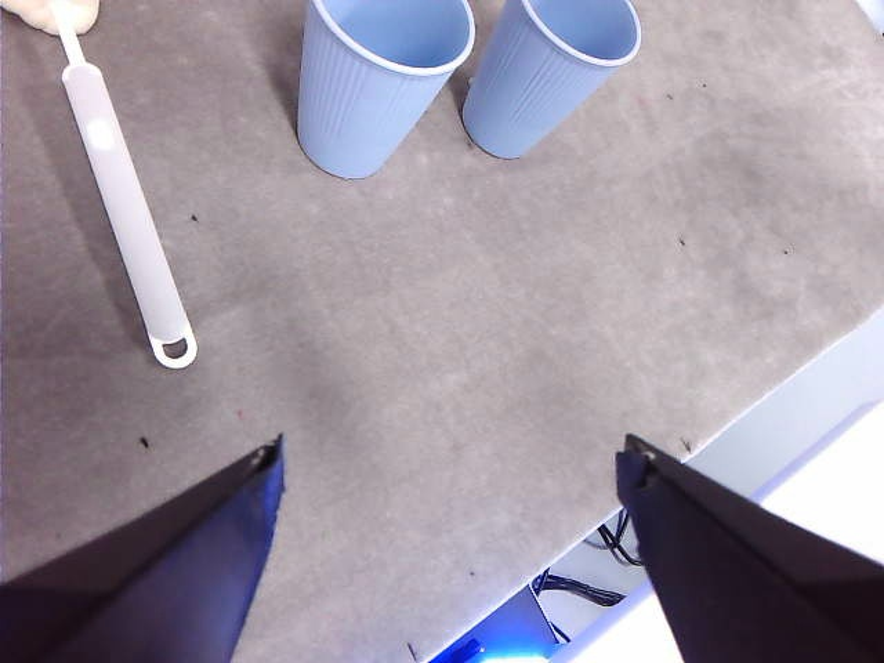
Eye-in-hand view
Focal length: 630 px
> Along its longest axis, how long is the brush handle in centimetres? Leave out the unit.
16.5
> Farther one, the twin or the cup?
cup
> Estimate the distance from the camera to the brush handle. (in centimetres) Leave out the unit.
30.6
